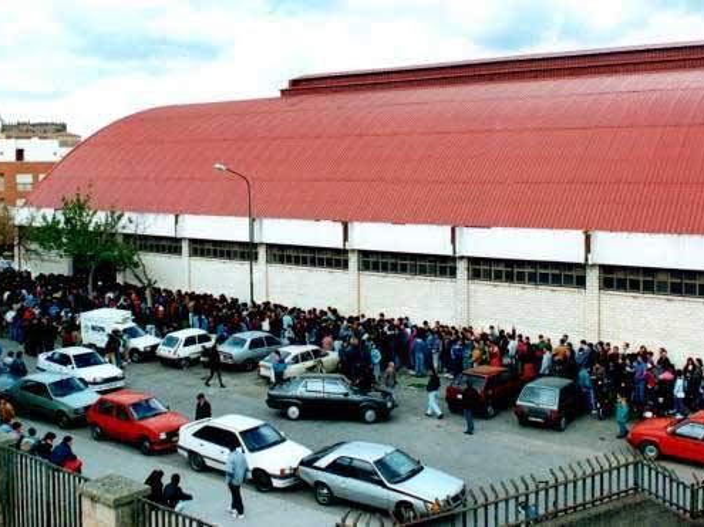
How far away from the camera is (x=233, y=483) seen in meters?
19.1

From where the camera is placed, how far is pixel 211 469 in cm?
2205

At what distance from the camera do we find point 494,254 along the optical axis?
33901mm

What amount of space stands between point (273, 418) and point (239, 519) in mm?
7833

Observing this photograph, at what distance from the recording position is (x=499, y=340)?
103 feet

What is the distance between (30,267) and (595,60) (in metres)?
31.4

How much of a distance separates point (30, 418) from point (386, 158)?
19641 mm

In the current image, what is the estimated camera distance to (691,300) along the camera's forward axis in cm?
2979

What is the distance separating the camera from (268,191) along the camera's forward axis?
4312 cm

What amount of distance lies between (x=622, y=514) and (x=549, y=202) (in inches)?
747

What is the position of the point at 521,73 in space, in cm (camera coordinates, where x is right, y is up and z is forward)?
(867, 976, 4913)

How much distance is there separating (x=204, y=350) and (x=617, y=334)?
1388 centimetres

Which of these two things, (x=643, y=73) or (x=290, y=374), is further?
(x=643, y=73)

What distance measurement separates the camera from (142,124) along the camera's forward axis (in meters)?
55.8

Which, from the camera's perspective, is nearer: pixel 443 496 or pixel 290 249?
pixel 443 496

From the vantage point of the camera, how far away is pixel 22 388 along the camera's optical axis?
26976 mm

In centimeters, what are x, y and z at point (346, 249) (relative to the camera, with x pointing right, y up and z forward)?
(-23, 57, 3863)

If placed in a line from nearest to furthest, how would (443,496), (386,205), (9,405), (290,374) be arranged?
(443,496)
(9,405)
(290,374)
(386,205)

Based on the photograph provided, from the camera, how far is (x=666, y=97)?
120ft

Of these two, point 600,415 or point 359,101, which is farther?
point 359,101

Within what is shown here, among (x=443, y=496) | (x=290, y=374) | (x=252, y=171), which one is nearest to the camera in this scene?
(x=443, y=496)

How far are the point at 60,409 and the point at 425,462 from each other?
33.0 ft

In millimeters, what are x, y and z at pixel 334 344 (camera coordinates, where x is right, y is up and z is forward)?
(-583, -2774, 32918)
